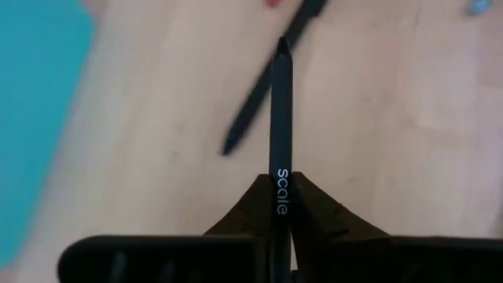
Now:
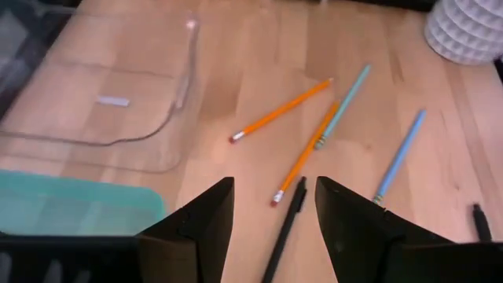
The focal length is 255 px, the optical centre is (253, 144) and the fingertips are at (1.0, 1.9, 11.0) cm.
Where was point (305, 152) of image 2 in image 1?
out of view
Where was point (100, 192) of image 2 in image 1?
out of view
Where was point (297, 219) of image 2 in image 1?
[313, 26]
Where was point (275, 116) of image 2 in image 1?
out of view
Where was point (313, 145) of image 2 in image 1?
out of view
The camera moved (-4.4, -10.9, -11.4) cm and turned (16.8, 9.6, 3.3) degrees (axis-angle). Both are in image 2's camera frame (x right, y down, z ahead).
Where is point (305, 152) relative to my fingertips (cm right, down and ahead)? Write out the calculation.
In image 1: out of view, so can't triangulate
Estimated depth ≈ 32.5 cm
Right of the camera = (x − centre x) × depth / focal length = (305 − 253) × 32.5 / 255 = 6.6 cm
Down from the camera = (y − centre y) × depth / focal length = (152 − 144) × 32.5 / 255 = 1.0 cm
Offset = (right, down, depth) − fingertips = (6.6, 1.0, 32.5) − (1.0, 1.9, 11.0) = (5.6, -0.9, 21.5) cm
Would closing now pinch that exact spot? no
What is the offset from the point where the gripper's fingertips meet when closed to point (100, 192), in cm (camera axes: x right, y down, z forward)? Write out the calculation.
In image 1: out of view, so can't triangulate
Estimated depth ≈ 26.8 cm
Right of the camera ≈ -16.3 cm
Down from the camera ≈ 5.2 cm
Offset = (right, down, depth) − fingertips = (-16.3, 5.2, 26.8) − (1.0, 1.9, 11.0) = (-17.3, 3.3, 15.8) cm
Would closing now pinch that exact spot? no
